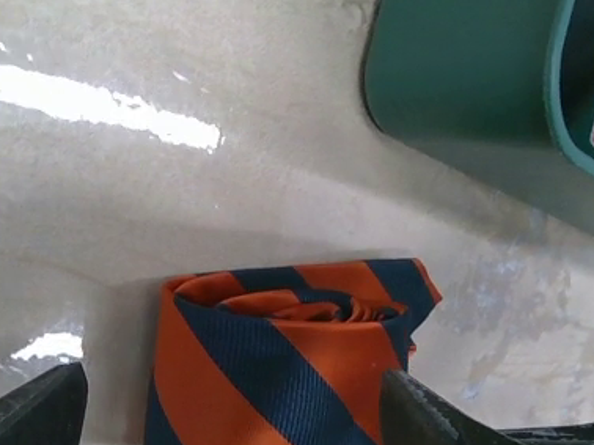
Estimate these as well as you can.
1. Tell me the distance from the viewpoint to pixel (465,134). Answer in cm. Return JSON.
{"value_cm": 21.0}
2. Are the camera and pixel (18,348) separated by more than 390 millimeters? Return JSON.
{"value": false}
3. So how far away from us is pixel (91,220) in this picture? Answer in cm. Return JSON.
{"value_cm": 18.1}
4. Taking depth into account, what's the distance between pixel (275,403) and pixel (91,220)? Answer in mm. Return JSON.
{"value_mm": 76}
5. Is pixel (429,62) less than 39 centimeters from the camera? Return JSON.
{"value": true}
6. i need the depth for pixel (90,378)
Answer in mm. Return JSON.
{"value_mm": 185}
